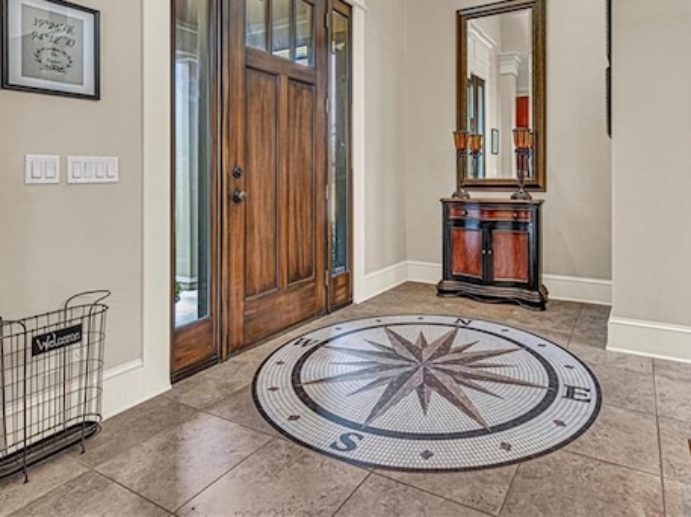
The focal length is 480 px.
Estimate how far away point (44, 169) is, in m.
1.938
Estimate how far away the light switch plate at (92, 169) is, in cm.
211.5
